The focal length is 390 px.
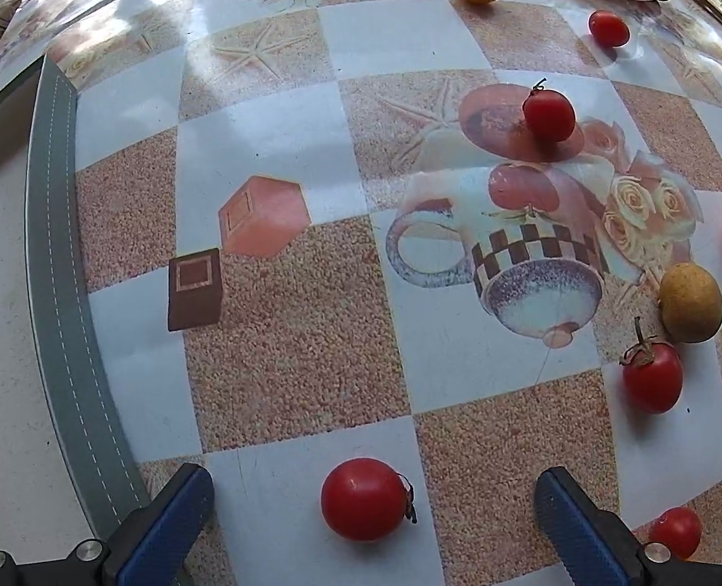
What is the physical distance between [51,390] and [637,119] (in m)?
0.248

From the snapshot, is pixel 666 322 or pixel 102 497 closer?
pixel 102 497

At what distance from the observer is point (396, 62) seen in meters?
0.144

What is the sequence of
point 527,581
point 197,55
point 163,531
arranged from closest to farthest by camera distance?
point 163,531 → point 527,581 → point 197,55

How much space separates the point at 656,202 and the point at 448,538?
153 mm

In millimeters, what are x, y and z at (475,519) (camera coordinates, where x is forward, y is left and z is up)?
(99, -35, -67)

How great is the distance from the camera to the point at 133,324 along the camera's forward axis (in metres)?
0.118

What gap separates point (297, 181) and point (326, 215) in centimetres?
1.7

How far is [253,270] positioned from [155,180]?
6.1 centimetres

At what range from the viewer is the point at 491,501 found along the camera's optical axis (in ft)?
0.329

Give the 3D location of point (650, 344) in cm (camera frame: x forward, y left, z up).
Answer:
(9.7, -9.0, -1.2)

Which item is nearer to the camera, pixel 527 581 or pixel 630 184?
pixel 527 581

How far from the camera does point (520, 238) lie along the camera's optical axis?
121 millimetres

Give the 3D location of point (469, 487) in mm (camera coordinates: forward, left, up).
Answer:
(102, -32, -57)

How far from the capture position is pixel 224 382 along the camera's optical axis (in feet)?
0.368

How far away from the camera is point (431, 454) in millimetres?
105

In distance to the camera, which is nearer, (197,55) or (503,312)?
(503,312)

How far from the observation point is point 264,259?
121mm

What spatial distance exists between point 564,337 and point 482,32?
146 mm

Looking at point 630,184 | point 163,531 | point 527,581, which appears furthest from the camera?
point 630,184

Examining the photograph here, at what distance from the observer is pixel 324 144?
133mm

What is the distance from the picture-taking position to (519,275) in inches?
4.66

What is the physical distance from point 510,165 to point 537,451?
99mm
